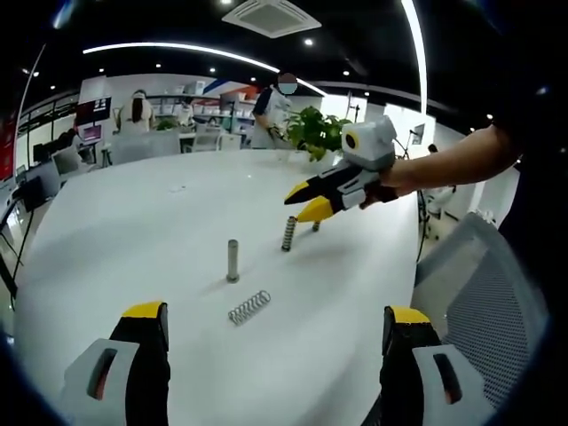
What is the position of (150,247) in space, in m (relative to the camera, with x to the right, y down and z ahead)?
(-0.210, 0.044, 0.246)

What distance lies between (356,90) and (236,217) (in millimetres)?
5559

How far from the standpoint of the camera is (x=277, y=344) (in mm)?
155

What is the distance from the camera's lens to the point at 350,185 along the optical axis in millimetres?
249

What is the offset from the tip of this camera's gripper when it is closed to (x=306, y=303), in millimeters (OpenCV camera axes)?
(27, 42, 94)

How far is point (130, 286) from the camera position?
171mm

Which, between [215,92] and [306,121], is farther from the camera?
[215,92]

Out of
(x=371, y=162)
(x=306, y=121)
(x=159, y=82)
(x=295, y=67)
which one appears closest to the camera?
(x=371, y=162)

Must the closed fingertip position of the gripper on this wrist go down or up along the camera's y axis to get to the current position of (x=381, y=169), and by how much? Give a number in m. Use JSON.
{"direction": "up", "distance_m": 0.131}

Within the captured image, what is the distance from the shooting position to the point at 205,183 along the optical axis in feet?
1.783

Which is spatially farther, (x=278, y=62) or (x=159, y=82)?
(x=278, y=62)

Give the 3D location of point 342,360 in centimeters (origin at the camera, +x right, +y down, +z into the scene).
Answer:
(6.1, 14.1, 14.1)

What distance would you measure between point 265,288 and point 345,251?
16.9 cm

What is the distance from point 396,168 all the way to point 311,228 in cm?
20.3

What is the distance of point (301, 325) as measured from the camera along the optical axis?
0.591 ft

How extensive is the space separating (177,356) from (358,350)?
18.1 centimetres

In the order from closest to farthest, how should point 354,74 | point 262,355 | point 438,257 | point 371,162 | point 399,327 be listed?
point 399,327 → point 262,355 → point 371,162 → point 438,257 → point 354,74

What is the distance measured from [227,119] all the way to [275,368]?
4.353m

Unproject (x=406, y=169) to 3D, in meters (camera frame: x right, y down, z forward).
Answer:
(0.193, -0.078, 0.234)

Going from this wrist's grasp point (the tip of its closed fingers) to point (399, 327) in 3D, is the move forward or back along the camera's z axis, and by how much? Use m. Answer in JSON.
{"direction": "back", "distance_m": 0.045}

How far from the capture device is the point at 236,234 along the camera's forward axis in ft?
1.049

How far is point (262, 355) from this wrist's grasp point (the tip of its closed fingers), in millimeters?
77

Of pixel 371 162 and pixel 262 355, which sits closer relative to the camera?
pixel 262 355

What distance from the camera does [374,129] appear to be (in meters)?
0.211

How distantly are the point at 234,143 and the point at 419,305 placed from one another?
3351 mm

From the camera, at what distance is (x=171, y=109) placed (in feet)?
10.682

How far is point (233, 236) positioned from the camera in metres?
0.314
